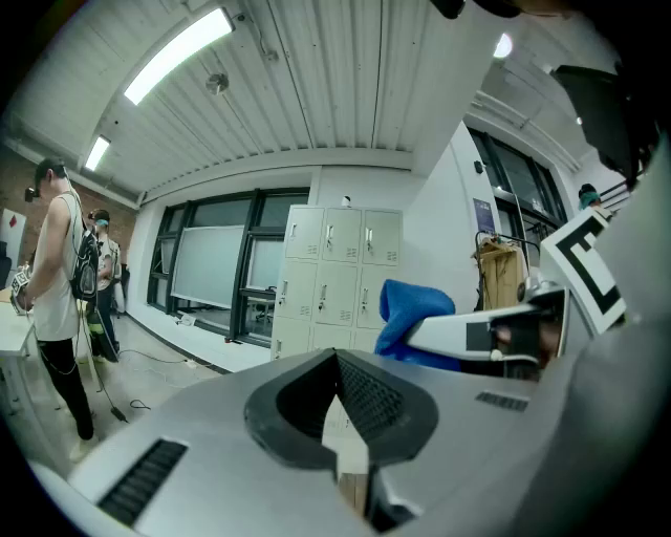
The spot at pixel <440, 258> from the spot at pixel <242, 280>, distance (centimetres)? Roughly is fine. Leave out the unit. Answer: 247
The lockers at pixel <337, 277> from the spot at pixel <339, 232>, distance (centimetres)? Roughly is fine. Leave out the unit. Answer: 34
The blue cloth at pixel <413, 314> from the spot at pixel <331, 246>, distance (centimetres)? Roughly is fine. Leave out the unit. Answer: 107
